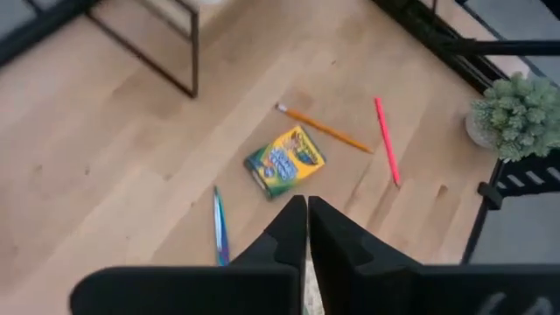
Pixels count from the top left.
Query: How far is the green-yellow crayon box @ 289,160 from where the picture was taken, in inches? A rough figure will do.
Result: I'd say 16in.
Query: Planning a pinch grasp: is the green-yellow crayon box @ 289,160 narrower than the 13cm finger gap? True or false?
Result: True
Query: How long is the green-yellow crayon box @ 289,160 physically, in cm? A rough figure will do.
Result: I make the green-yellow crayon box @ 289,160 about 11cm.
